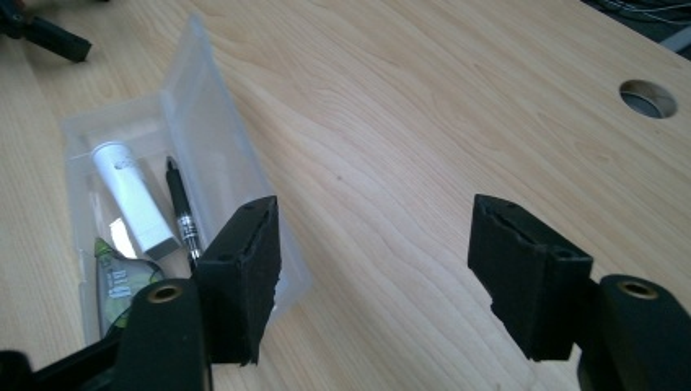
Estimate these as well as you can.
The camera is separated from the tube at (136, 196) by 22.9 centimetres.
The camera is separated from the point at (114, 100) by 29.4 centimetres.
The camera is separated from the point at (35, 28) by 28.2 centimetres.
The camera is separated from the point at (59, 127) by 27.8 centimetres.
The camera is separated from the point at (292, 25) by 35.2 centimetres.
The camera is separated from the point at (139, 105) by 28.9 centimetres.
